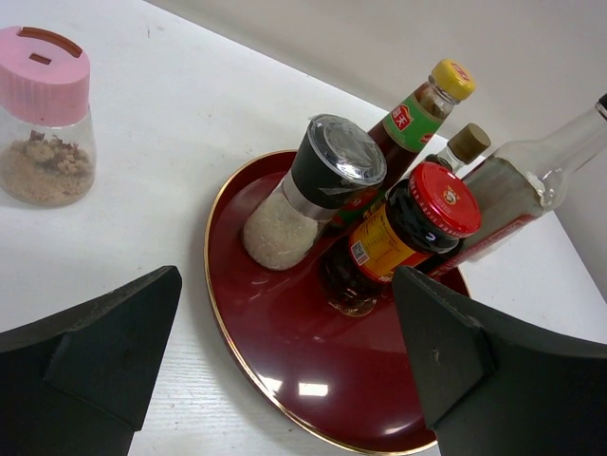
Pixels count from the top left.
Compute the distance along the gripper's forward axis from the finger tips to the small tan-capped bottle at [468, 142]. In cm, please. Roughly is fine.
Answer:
Approx. 19 cm.
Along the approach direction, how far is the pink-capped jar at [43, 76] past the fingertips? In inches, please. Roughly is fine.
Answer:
About 4 in, forward only.
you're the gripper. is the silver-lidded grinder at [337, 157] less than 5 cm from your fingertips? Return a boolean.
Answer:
False
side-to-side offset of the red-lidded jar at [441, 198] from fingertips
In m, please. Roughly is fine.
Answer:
0.11 m to the right or so.
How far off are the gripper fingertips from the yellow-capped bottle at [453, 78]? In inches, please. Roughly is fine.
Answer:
It's 8 in.
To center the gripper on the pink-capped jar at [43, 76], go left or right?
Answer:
The answer is left.
